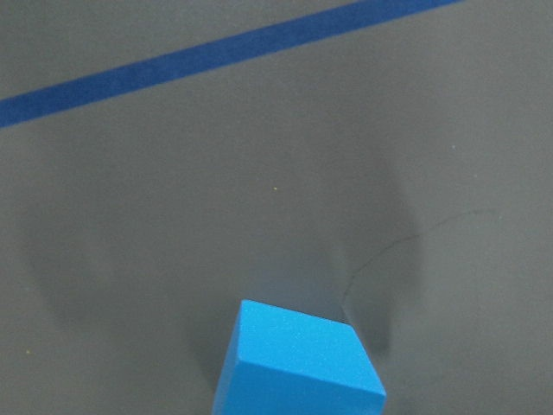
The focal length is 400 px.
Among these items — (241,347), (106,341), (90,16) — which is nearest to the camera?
(241,347)

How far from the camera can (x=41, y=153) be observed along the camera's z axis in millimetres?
160

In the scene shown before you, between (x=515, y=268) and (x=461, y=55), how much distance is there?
0.318 ft

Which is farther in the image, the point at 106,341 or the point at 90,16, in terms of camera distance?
the point at 106,341

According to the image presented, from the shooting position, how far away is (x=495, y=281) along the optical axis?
7.10 inches

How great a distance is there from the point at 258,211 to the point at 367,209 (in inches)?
1.84

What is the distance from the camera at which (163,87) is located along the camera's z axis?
15.9 centimetres

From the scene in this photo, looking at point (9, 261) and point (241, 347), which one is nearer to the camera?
point (241, 347)

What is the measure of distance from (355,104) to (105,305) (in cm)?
13.6

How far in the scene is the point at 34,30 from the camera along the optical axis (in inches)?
6.01

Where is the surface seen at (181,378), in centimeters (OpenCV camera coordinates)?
(-4.3, 7.7, 17.9)

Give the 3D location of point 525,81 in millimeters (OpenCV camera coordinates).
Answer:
(104, -52, 166)

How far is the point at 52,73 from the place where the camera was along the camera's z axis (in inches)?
6.12

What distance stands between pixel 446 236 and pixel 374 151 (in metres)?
0.050

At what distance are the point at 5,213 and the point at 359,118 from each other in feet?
0.494

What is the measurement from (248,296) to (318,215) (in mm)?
47

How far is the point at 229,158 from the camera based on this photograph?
0.540 feet

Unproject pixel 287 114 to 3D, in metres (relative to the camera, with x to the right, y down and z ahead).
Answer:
(0.004, -0.037, 0.163)

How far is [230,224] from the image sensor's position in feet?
0.555

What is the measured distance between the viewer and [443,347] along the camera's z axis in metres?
0.184

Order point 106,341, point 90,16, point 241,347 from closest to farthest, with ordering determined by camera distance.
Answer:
point 241,347 → point 90,16 → point 106,341

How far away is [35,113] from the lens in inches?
6.20

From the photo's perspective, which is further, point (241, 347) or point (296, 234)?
point (296, 234)
